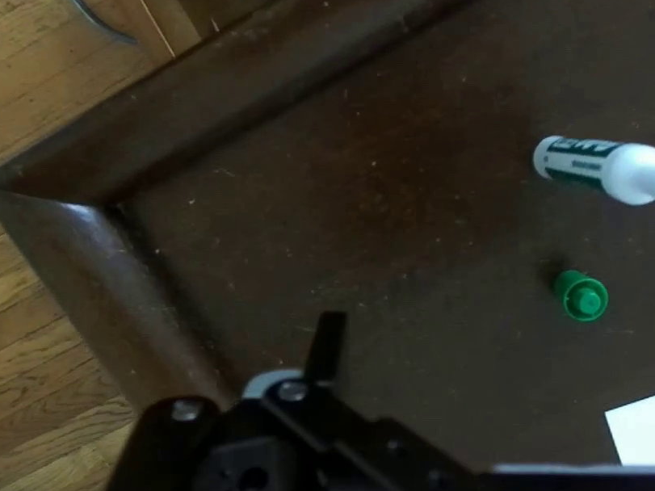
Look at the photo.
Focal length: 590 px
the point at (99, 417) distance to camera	107.5 centimeters
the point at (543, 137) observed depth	24.8 centimeters
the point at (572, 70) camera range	24.1 centimeters
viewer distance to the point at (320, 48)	23.7 centimeters
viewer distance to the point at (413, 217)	26.1 centimeters
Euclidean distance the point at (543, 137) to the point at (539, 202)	2.8 centimeters
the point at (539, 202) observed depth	25.3 centimeters
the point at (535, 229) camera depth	25.6 centimeters
